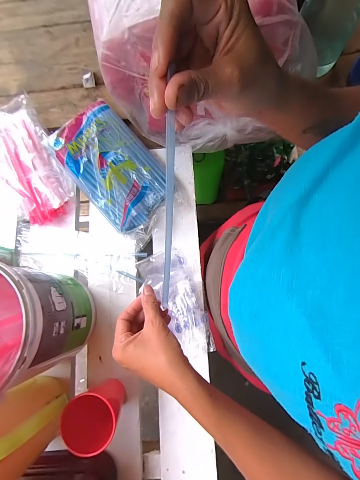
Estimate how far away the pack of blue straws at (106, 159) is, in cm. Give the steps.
Endpoints: (69, 120), (153, 213)
Physical span: about 26.1 cm
Span in pixels = sqrt((153 - 69)^2 + (213 - 120)^2) = 125 px
Focal length: about 250 px
Distance = focal length * physical span / span in pixels = 250 * 26.1 / 125 = 52.2 cm
